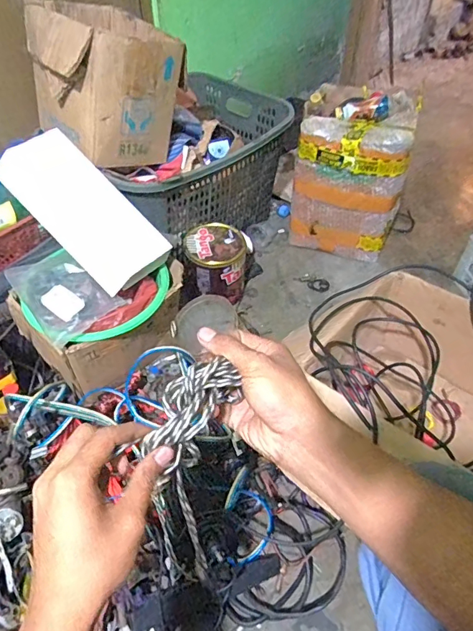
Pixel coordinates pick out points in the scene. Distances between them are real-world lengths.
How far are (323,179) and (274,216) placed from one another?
0.962ft

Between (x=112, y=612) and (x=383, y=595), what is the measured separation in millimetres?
439

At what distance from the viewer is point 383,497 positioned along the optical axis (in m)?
0.33

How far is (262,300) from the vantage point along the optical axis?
1128 mm

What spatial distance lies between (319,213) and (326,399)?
60.2cm

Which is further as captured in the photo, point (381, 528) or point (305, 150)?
point (305, 150)

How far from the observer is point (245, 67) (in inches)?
57.60

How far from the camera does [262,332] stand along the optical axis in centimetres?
106.2

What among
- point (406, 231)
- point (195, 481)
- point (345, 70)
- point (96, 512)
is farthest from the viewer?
point (345, 70)

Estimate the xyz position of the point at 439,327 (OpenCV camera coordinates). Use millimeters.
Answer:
(395, 22, 882)

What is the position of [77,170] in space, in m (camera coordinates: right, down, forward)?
(-0.304, -0.276, 0.864)

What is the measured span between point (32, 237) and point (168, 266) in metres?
0.28

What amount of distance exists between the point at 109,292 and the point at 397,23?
1808 mm

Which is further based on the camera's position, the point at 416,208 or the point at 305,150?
the point at 416,208

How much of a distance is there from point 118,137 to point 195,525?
0.73m

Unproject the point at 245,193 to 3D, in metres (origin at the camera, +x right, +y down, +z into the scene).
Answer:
(0.023, -0.308, 1.141)

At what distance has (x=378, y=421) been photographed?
64.1 cm

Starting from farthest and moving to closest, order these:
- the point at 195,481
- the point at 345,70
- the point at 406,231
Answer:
the point at 345,70, the point at 406,231, the point at 195,481

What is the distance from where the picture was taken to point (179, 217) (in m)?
1.01

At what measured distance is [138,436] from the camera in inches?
14.28

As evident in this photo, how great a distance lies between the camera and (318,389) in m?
0.69

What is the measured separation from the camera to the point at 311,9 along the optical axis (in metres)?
1.38

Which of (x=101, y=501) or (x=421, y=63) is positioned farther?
(x=421, y=63)
